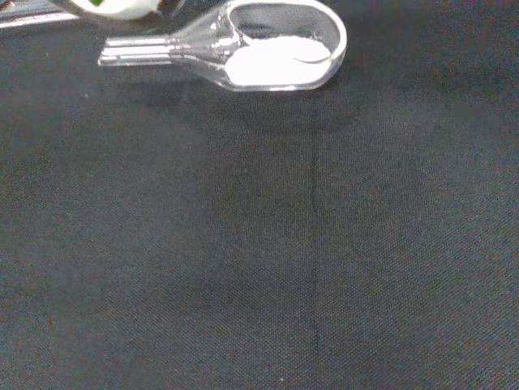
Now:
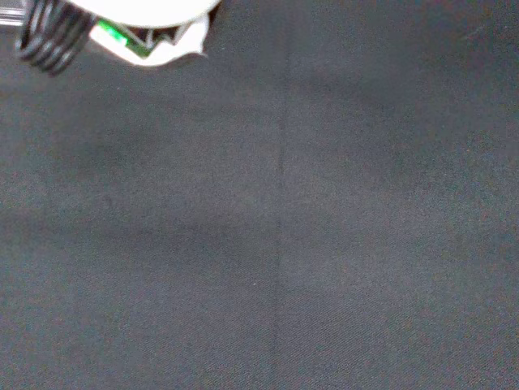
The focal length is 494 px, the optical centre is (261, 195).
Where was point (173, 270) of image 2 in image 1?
[162, 361]
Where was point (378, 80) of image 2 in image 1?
[450, 14]
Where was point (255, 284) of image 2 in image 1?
[283, 376]
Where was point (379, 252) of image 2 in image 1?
[479, 302]
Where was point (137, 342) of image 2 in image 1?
out of view
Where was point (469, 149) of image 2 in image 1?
out of view
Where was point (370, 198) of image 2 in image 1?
[455, 210]
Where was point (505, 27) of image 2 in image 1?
out of view
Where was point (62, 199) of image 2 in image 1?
[16, 265]
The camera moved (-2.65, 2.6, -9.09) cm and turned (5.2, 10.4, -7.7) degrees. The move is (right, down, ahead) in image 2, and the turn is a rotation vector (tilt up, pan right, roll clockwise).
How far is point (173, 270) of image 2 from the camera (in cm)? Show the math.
In image 1: (162, 361)
Lens distortion: small
Without the rotation = (162, 361) rotated by (-5.2, -10.4, 7.7) degrees = (31, 402)
Parallax in x = 31 - 173 = -142 px
Pixels from centre = 31 - 261 = -230 px
Depth = (focal length * move right - pixels from centre * move ahead) / parallax = (494 * (-2.65) - (-230) * (-9.09)) / (-142) = (-1309.1 - 2090.7) / (-142) = -3399.8 / (-142) = 23.9 cm
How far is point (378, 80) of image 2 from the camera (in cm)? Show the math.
In image 1: (450, 14)
Lens distortion: small
Without the rotation = (450, 14) rotated by (-5.2, -10.4, 7.7) degrees = (367, 90)
Parallax in x = 367 - 378 = -11 px
Pixels from centre = 367 - 261 = 106 px
Depth = (focal length * move right - pixels from centre * move ahead) / parallax = (494 * (-2.65) - 106 * (-9.09)) / (-11) = (-1309.1 - (-963.54)) / (-11) = -345.56 / (-11) = 31.4 cm
